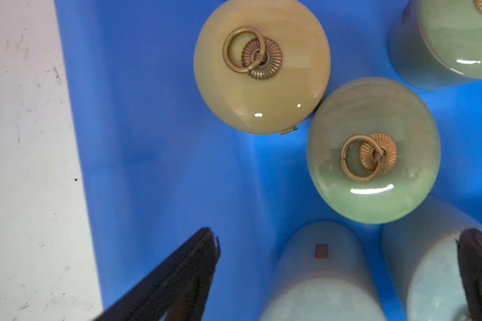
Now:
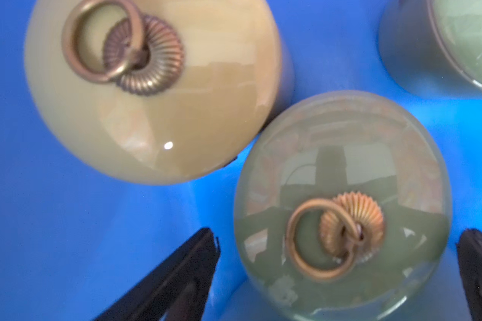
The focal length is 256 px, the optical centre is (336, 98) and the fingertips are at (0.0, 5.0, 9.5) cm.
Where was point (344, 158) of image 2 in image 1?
[372, 114]
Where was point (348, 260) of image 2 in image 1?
[377, 170]
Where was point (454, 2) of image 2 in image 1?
[433, 20]
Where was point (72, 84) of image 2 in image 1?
[224, 75]
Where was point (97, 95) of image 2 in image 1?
[239, 80]
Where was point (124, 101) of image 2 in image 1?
[252, 83]
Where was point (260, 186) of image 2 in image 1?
[324, 131]
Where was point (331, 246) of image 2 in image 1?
[366, 164]
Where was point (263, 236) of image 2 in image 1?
[328, 156]
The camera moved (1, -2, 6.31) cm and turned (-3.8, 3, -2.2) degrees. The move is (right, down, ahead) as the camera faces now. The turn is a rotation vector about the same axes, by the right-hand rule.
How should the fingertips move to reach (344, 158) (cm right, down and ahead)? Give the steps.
Same point in image 1: (372, 114)
Lens distortion: small
Without the rotation = (372, 114) rotated by (3.8, -3, 2.2) degrees = (358, 98)
Shift in y = 98 − 158 = -60 px
Pixels from centre = 98 − 98 = 0 px
Depth = (focal length × move down − pixels from centre × move ahead) / shift = (256 × (-2) − 0 × 6.31) / (-60) = (-512 − 0) / (-60) = -512 / (-60) = 8.5 cm
Right of the camera = (x − centre x) × depth / focal length = (344 − 336) × 8.5 / 256 = 0.3 cm
Down from the camera = (y − centre y) × depth / focal length = (158 − 98) × 8.5 / 256 = 2.0 cm
Offset = (right, down, depth) − fingertips = (0.3, 2.0, 8.5) − (0.0, 5.0, 9.5) = (0.3, -3.0, -1.0) cm
If I closed now, would that point be between the fingertips? no
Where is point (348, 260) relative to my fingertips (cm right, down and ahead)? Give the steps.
Same point in image 1: (377, 170)
Lens distortion: small
Without the rotation = (377, 170) rotated by (3.8, -3, 2.2) degrees = (360, 153)
Shift in y = 153 − 260 = -107 px
Pixels from centre = 153 − 98 = 55 px
Depth = (focal length × move down − pixels from centre × move ahead) / shift = (256 × (-2) − 55 × 6.31) / (-107) = (-512 − 347.05) / (-107) = -859.05 / (-107) = 8.0 cm
Right of the camera ≈ 0.4 cm
Down from the camera ≈ 4.7 cm
Offset = (right, down, depth) − fingertips = (0.4, 4.7, 8.0) − (0.0, 5.0, 9.5) = (0.4, -0.3, -1.5) cm
If I closed now, would that point be between the fingertips? yes
